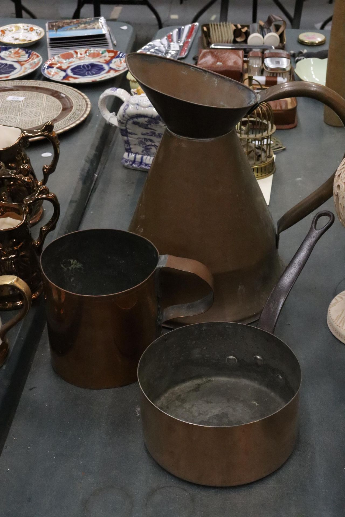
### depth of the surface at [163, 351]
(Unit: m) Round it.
1.10 metres

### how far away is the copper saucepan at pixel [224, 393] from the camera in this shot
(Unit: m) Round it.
1.12 metres

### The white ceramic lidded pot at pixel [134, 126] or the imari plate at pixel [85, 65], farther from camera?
the imari plate

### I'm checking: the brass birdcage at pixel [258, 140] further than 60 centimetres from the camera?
yes

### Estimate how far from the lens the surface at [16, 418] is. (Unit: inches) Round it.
44 inches

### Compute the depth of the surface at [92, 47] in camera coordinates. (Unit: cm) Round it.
209 centimetres

